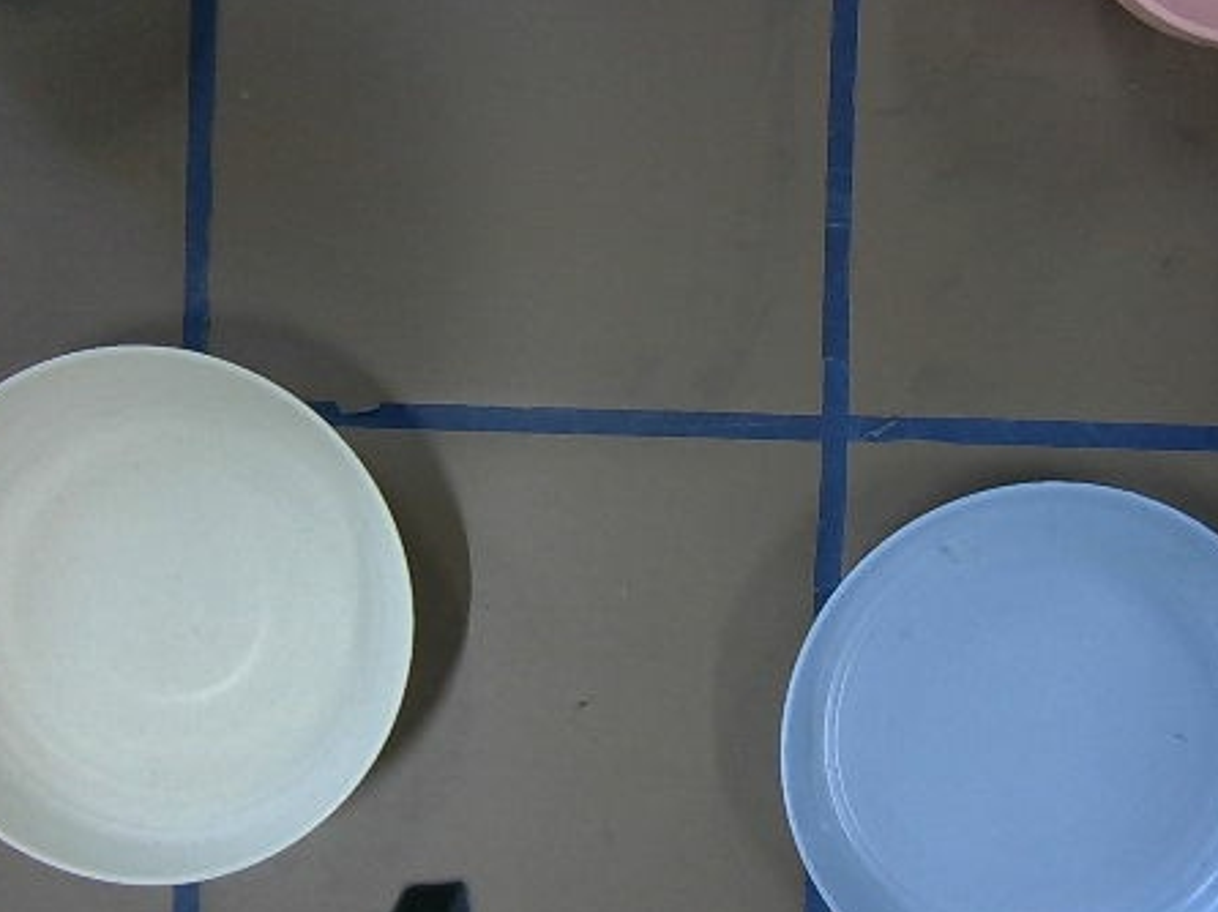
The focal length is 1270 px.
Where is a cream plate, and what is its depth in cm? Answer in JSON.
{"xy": [143, 610], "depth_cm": 49.1}
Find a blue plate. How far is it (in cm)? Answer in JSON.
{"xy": [1055, 752], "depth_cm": 49.1}
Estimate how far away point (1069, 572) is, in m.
0.485
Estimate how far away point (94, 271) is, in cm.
49.2
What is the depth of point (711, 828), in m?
0.498
